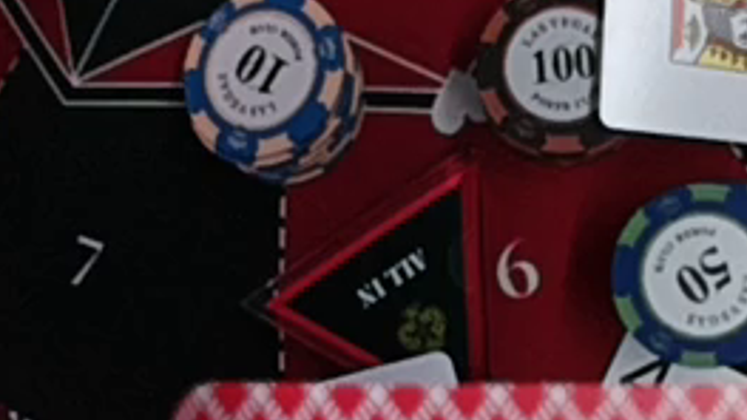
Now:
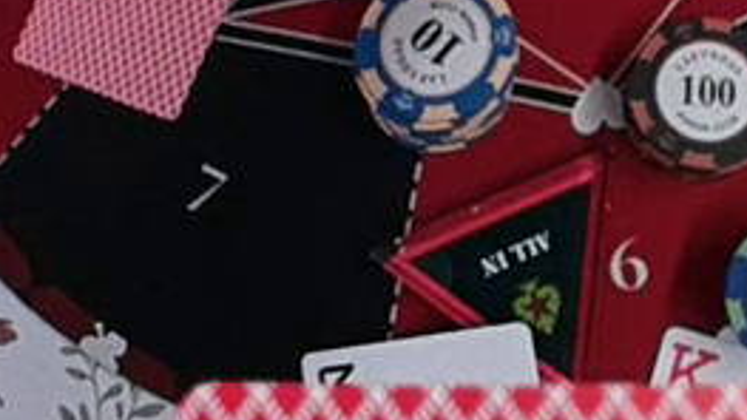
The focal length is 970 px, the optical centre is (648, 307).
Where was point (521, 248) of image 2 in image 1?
[396, 271]
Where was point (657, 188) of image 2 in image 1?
[533, 181]
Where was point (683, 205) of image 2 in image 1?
[564, 196]
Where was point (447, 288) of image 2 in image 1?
[327, 327]
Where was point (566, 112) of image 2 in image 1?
[426, 113]
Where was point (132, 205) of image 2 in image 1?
[22, 289]
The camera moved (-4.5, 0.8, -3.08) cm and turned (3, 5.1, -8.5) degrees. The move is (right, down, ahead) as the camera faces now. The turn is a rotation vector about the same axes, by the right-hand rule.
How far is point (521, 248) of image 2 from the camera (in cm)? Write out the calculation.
Match in image 1: (396, 271)
Lens distortion: small
Without the rotation = (396, 271) rotated by (-3, -5.1, 8.5) degrees = (307, 277)
Disparity in x = 307 - 521 = -214 px
Pixels from centre = 307 - 648 = -341 px
Depth = (focal length * move right - pixels from centre * move ahead) / disparity = (970 * (-4.5) - (-341) * (-3.08)) / (-214) = (-4365 - 1050.28) / (-214) = -5415.28 / (-214) = 25.3 cm
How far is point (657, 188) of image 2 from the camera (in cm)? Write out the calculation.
Match in image 1: (533, 181)
Lens distortion: small
Without the rotation = (533, 181) rotated by (-3, -5.1, 8.5) degrees = (462, 209)
Disparity in x = 462 - 657 = -195 px
Pixels from centre = 462 - 648 = -186 px
Depth = (focal length * move right - pixels from centre * move ahead) / disparity = (970 * (-4.5) - (-186) * (-3.08)) / (-195) = (-4365 - 572.88) / (-195) = -4937.88 / (-195) = 25.3 cm
